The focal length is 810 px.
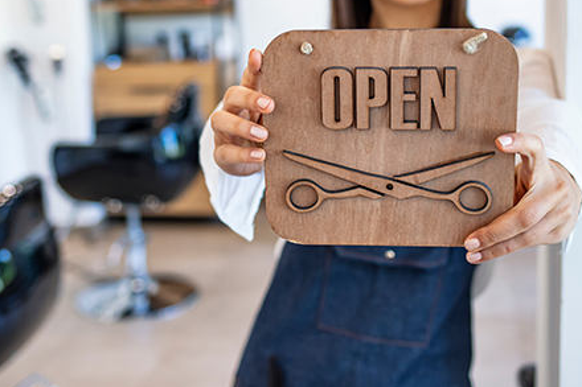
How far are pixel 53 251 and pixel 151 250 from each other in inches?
83.2

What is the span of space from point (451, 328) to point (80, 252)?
11.0 ft

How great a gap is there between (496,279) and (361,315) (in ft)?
9.22

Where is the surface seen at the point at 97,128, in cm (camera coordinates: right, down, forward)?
(-103, -34, 426)

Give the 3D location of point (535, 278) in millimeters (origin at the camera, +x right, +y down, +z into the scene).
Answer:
(1158, 399, 3896)

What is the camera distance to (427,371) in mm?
1271

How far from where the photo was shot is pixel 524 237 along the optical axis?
85 centimetres

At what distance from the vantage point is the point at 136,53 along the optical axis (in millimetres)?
4708

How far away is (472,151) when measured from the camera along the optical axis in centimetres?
83

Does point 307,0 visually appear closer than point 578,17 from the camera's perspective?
No

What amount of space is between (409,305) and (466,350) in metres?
0.12

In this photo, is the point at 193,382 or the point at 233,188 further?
the point at 193,382

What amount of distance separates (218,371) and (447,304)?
1.98 m

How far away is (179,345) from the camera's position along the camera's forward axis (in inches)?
131

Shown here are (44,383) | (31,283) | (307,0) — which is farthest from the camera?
(307,0)

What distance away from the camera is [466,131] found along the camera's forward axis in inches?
32.3

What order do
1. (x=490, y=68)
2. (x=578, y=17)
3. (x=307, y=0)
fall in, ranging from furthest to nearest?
(x=307, y=0) > (x=578, y=17) > (x=490, y=68)

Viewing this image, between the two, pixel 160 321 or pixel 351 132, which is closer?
pixel 351 132

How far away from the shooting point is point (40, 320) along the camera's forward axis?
2.25 m

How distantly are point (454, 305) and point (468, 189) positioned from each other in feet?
1.61

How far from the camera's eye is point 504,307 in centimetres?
358

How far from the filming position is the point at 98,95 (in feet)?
14.9

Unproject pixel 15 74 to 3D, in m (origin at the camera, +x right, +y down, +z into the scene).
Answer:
(-1.54, -0.66, 4.42)
